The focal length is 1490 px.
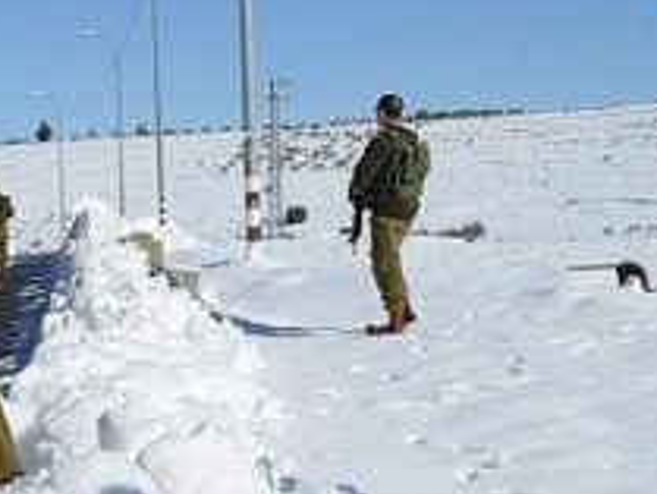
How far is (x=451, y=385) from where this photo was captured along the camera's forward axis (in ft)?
29.4

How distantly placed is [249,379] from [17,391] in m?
2.08

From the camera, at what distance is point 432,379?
366 inches

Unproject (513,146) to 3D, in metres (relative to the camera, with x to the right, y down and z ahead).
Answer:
(9.92, -5.36, 78.86)

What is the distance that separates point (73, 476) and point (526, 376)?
454 cm

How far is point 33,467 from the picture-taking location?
5.99 metres

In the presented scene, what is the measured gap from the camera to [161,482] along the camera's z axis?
5004 millimetres

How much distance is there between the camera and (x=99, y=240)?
85.4 ft

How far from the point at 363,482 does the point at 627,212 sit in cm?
3363

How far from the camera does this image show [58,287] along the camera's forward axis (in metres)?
18.5

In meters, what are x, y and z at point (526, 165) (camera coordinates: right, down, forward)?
(8.78, -3.61, 65.36)

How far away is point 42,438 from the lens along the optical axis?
20.4ft

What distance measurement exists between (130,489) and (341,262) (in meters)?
13.9

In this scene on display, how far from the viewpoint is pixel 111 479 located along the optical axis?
482 cm

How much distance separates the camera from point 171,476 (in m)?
5.04

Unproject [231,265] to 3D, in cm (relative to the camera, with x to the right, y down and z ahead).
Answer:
(-127, 25, 1975)
